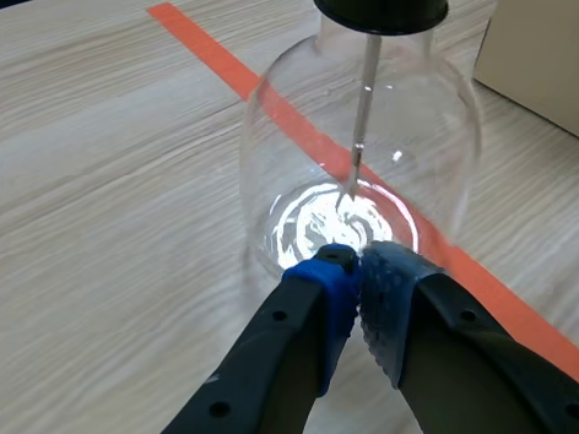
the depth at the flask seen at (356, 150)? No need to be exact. 16 centimetres
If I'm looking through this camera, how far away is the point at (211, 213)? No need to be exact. 24 centimetres
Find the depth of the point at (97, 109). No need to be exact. 29 centimetres
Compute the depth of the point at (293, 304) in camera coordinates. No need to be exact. 10 centimetres
